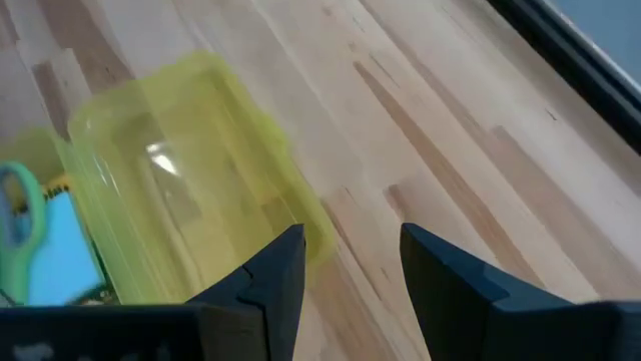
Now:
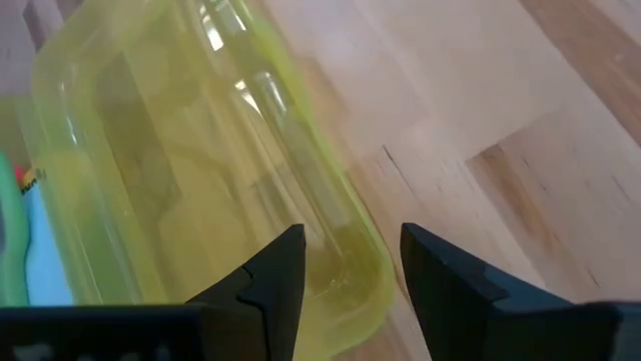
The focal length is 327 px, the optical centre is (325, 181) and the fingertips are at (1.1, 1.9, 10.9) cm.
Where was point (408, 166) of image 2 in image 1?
[357, 197]
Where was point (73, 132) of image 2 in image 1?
[98, 163]
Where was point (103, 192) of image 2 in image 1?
[129, 208]
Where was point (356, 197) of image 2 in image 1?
[328, 217]
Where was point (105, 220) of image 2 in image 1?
[134, 229]
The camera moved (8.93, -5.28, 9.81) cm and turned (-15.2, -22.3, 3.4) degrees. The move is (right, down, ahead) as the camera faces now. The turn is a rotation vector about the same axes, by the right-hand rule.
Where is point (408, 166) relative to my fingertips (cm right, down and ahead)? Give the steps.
Same point in image 1: (357, 197)
Lens distortion: small
Without the rotation = (357, 197) rotated by (15.2, 22.3, -3.4) degrees = (500, 98)
Disparity in x = 500 − 408 = 92 px
Pixels from centre = 500 − 325 = 175 px
Depth = (focal length × move right − pixels from centre × move ahead) ÷ disparity = (327 × 8.93 − 175 × 9.81) ÷ 92 = (2920.11 − 1716.75) ÷ 92 = 1203.36 ÷ 92 = 13.1 cm
Right of the camera = (x − centre x) × depth ÷ focal length = (408 − 325) × 13.1 ÷ 327 = 3.3 cm
Down from the camera = (y − centre y) × depth ÷ focal length = (166 − 181) × 13.1 ÷ 327 = -0.6 cm
Offset = (right, down, depth) − fingertips = (3.3, -0.6, 13.1) − (1.1, 1.9, 10.9) = (2.2, -2.5, 2.2) cm
Between the fingers? no
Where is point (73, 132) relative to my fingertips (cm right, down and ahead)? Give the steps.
Same point in image 1: (98, 163)
Lens distortion: small
Without the rotation = (98, 163) rotated by (15.2, 22.3, -3.4) degrees = (245, 91)
Disparity in x = 245 − 73 = 172 px
Pixels from centre = 245 − 325 = -80 px
Depth = (focal length × move right − pixels from centre × move ahead) ÷ disparity = (327 × 8.93 − (-80) × 9.81) ÷ 172 = (2920.11 − (-784.8)) ÷ 172 = 3704.91 ÷ 172 = 21.5 cm
Right of the camera ≈ -16.8 cm
Down from the camera ≈ -3.3 cm
Offset = (right, down, depth) − fingertips = (-16.8, -3.3, 21.5) − (1.1, 1.9, 10.9) = (-17.9, -5.2, 10.6) cm
Between the fingers? no
